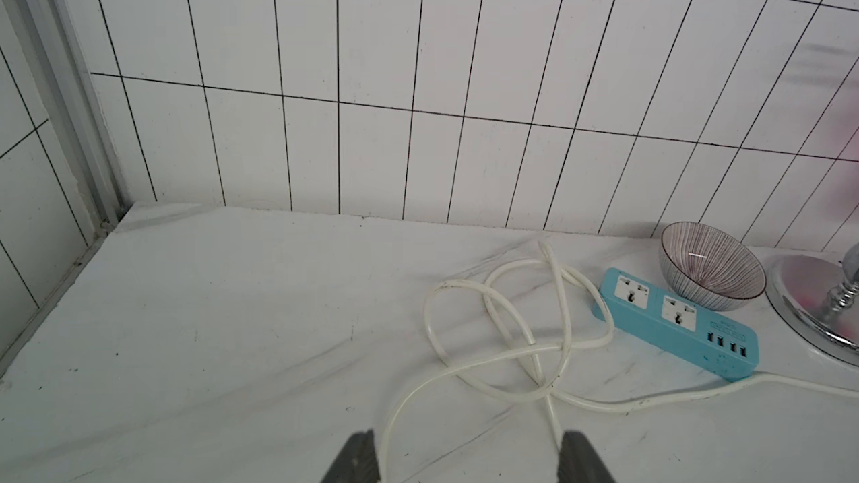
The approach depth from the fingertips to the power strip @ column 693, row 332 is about 27.9 cm.
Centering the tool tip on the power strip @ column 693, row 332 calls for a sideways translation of 23.1 cm to the right.
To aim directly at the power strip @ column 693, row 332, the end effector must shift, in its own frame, down.
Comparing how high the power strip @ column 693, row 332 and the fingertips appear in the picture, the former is higher.
